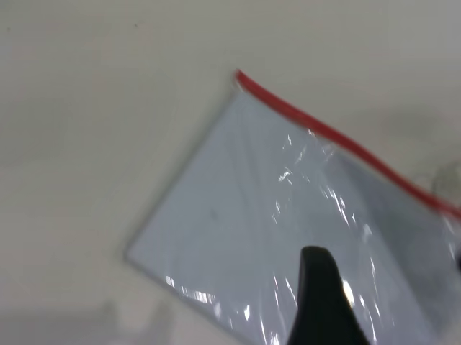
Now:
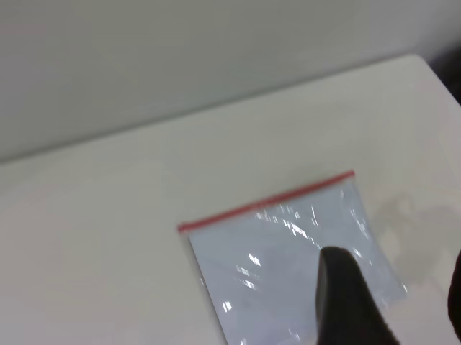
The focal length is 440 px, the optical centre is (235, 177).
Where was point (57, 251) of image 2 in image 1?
[24, 133]
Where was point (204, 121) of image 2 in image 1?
out of view
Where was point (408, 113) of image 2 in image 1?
out of view
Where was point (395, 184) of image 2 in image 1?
out of view
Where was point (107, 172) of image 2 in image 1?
[121, 29]
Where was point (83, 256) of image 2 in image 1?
[67, 148]
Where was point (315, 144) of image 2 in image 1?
[426, 56]
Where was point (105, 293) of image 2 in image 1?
[94, 213]
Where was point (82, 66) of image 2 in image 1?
out of view
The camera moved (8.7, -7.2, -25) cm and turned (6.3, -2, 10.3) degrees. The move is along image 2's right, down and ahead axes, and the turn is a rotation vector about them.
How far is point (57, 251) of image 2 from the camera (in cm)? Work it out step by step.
Match in image 1: (24, 133)
Lens distortion: small
Corrected for the turn = (24, 133) rotated by (-6.3, 2, -10.3) degrees = (43, 218)
Disparity in y = 218 - 251 = -33 px
Pixels from centre = 218 - 177 = 41 px
Depth = (focal length × move down - pixels from centre × move ahead) / disparity = (440 × (-7.2) - 41 × (-25)) / (-33) = (-3168 - (-1025)) / (-33) = -2143 / (-33) = 64.9 cm
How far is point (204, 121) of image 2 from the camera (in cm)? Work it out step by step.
Match in image 1: out of view, so can't triangulate
Depth ≈ 80.8 cm
